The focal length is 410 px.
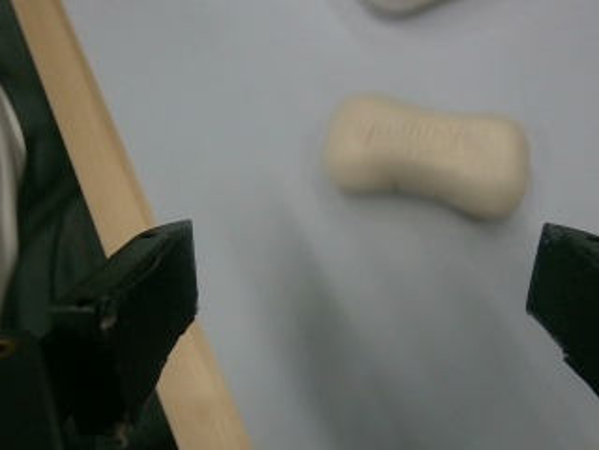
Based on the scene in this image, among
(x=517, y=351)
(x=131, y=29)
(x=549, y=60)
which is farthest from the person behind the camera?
(x=131, y=29)

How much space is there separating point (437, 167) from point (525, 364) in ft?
0.303

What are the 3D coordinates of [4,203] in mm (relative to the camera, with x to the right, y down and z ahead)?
(-188, -14, 268)

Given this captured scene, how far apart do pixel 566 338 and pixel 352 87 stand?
0.178 meters

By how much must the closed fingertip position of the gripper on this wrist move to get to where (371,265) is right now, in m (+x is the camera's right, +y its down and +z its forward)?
(0.019, 0.010, 0.077)

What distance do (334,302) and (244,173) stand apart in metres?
0.080

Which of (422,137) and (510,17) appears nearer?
(422,137)

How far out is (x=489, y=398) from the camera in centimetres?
16.5

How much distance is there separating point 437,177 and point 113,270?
0.457 feet

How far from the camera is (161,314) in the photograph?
77 mm

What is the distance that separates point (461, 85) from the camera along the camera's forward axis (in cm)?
22.0

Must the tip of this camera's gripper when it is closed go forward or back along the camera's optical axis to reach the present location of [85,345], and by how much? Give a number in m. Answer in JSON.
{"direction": "back", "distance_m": 0.050}

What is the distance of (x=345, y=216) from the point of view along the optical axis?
0.198 metres

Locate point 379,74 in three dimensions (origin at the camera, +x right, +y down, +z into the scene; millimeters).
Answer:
(45, -85, 226)

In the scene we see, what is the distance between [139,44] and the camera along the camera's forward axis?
0.807 ft

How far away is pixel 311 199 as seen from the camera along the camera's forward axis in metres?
0.203

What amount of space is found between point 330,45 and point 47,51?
188 millimetres

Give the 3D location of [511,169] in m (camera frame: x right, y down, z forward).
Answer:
(0.091, -0.024, 0.168)

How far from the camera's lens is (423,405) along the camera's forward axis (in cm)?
16.6

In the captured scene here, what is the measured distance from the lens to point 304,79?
229 millimetres

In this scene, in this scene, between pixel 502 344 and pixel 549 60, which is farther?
pixel 549 60

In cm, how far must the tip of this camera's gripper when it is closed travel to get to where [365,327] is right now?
7.8

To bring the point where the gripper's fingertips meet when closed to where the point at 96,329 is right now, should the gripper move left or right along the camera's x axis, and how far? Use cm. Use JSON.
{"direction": "left", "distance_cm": 4.4}

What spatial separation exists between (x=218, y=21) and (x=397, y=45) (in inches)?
4.29

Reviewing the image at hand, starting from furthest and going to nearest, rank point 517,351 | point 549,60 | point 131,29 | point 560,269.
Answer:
1. point 131,29
2. point 549,60
3. point 517,351
4. point 560,269

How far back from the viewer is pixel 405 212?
197 mm
